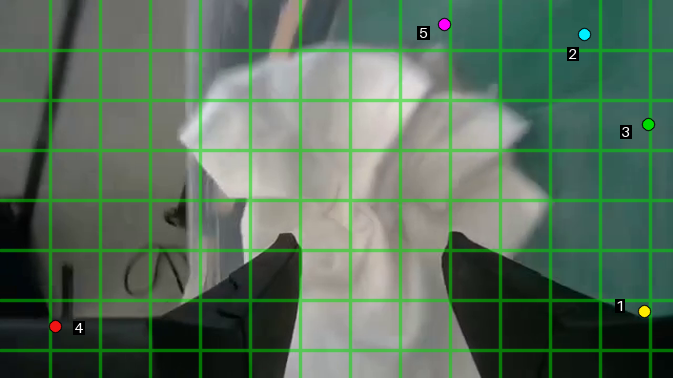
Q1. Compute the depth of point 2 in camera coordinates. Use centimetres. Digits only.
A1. 24

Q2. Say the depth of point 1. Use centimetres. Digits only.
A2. 24

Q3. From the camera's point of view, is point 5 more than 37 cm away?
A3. no

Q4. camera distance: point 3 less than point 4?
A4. no

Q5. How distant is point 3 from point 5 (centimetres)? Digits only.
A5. 16

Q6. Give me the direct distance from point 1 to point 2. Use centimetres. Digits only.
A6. 20

